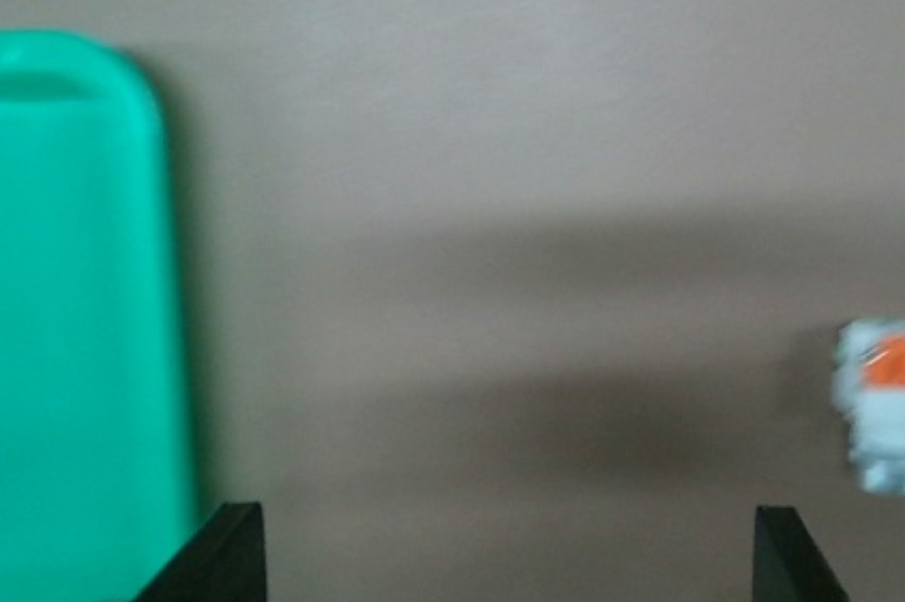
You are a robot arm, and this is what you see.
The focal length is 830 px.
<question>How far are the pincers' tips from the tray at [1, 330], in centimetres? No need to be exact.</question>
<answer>That's about 27 cm.</answer>
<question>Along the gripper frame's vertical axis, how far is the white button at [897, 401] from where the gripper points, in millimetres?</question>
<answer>The gripper should go 22 mm down.</answer>
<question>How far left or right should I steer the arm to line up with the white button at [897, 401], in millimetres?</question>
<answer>My estimate is 135 mm to the right.</answer>
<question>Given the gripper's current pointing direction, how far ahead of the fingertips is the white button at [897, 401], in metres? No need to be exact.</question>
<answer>I'd say 0.14 m.</answer>
